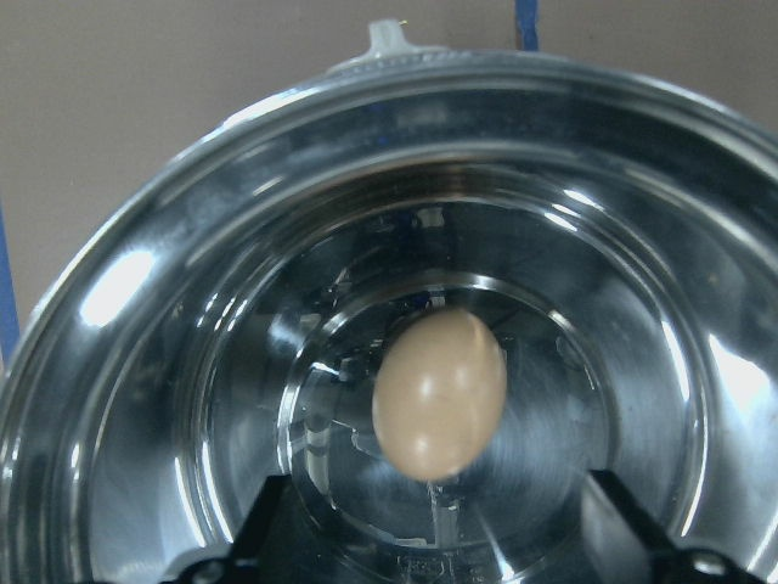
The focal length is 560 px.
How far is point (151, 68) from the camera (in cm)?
24.6
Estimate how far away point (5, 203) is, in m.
0.255
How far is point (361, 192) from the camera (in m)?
0.174
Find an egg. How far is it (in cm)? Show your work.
Location: (441, 380)
Opposite edges: (439, 312), (439, 479)
Apparent size = 479 − 312 = 167 px
Actual size ≈ 6.0 cm
Distance = focal length × actual size ÷ apparent size = 560 × 6.0 ÷ 167 = 20.1 cm
